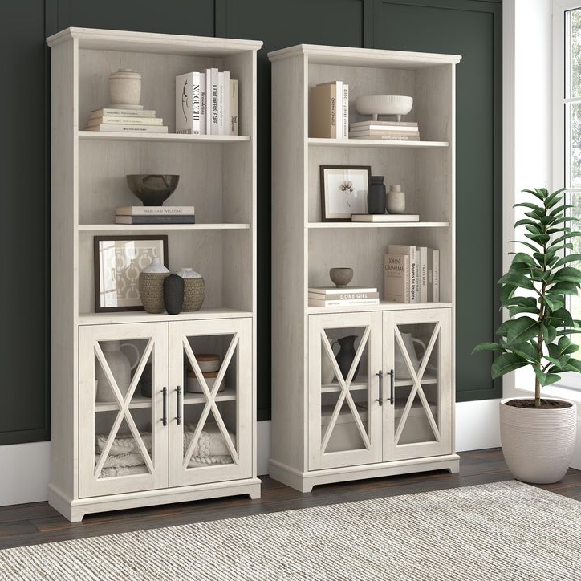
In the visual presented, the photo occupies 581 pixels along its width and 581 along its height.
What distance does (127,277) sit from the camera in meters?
4.22

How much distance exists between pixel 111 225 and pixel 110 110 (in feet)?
1.58

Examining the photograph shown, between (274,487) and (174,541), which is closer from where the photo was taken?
(174,541)

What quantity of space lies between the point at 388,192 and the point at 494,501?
5.13 feet

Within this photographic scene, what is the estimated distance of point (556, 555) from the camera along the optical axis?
343cm

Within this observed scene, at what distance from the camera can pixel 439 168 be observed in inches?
186

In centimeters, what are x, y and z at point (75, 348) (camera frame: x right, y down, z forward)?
(-89, 24, 386)

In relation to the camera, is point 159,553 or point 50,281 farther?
point 50,281

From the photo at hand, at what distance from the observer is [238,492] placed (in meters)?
4.19

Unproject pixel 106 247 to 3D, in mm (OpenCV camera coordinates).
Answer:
(-825, -192, 4180)

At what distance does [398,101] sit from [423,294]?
3.16 feet

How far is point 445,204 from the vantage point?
4667 mm

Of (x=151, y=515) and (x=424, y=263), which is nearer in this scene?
(x=151, y=515)

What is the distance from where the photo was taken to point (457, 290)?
5.13 meters

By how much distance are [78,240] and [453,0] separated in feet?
8.17

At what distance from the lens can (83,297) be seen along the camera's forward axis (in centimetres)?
417

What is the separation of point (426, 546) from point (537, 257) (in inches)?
64.6

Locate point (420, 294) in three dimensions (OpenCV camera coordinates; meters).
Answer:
(0.65, 0.02, 4.68)

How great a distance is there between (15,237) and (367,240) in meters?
1.76

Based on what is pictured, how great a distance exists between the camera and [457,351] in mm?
5148

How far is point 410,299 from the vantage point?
4.65 metres
